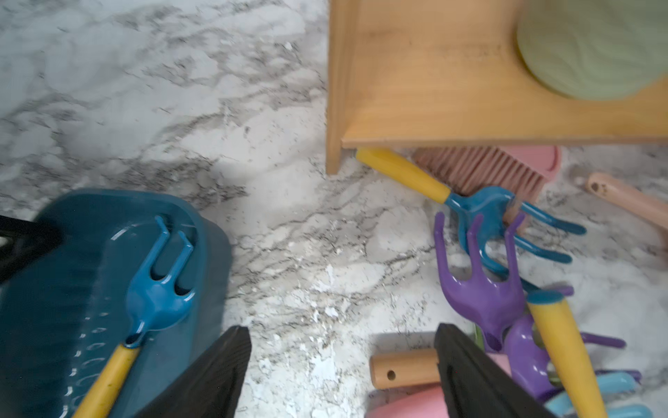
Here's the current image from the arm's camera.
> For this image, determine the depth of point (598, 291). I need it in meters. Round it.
0.22 meters
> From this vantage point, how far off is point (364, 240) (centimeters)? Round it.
24 centimeters
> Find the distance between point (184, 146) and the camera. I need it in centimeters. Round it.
28 centimeters
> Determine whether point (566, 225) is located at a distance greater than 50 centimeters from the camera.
No
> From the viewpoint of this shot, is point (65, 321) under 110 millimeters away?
No
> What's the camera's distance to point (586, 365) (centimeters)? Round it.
15 centimeters
